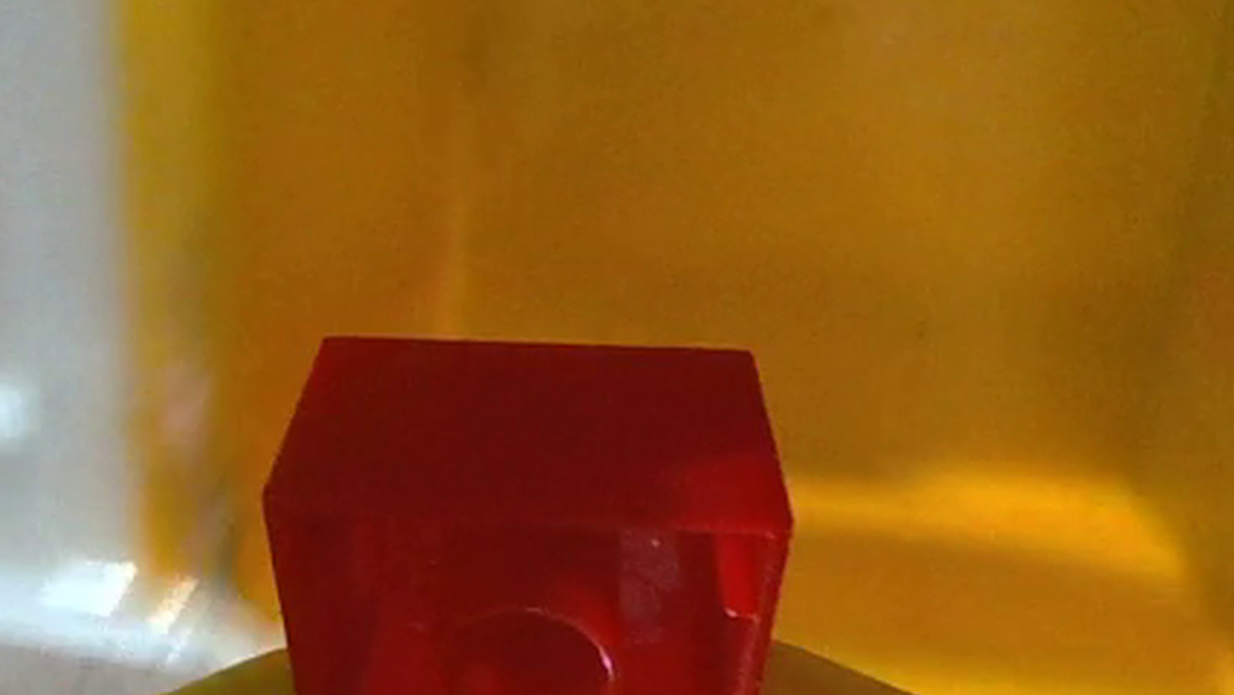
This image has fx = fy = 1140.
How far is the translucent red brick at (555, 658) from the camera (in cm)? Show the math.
True size ≈ 3.1 cm
Edges: (292, 650), (761, 665)
Size in the image = √((761 − 292)² + (665 − 650)²) = 469 px
Distance from the camera = focal length × true size ÷ size in the image = 1140 × 3.1 ÷ 469 = 7.5 cm
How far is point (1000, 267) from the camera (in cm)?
15.3
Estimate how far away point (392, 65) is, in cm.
13.3
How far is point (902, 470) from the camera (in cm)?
16.3
